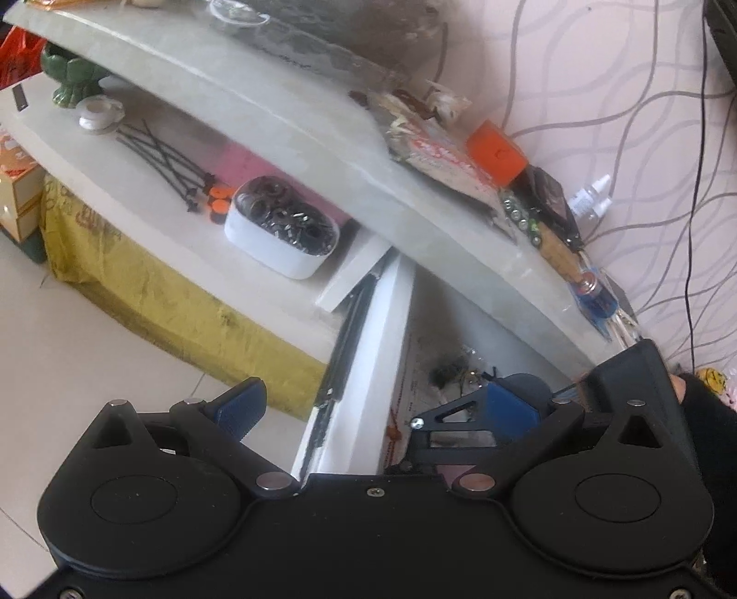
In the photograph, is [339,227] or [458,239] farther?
[339,227]

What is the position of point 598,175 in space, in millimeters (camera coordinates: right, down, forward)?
(425, -235, 517)

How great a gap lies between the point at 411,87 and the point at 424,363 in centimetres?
43.6

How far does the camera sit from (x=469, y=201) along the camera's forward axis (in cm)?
28.8

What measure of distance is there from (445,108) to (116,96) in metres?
0.465

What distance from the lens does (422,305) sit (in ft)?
1.244

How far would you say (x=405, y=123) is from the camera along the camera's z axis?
0.987ft

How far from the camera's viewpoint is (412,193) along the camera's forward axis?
0.232 meters

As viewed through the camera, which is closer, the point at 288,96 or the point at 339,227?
the point at 288,96

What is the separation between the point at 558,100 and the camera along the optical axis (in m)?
0.457

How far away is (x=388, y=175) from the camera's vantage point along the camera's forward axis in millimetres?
228

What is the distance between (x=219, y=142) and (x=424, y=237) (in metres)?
0.303

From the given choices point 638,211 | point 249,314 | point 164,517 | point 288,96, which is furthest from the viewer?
point 638,211

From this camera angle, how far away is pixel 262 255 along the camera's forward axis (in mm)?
317

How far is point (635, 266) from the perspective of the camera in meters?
0.608

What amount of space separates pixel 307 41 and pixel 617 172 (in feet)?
1.933

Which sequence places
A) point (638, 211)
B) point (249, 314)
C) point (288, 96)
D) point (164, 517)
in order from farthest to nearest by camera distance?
point (638, 211)
point (249, 314)
point (288, 96)
point (164, 517)

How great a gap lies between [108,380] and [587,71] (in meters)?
0.905

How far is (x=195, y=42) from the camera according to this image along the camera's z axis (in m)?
0.198

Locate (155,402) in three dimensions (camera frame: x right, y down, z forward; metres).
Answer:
(-0.310, 0.145, 0.404)

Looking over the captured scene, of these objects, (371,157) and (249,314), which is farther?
(249,314)

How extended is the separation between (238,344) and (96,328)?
246 millimetres

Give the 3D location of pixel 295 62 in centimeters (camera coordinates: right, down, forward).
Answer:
(-7.3, -22.3, 26.2)
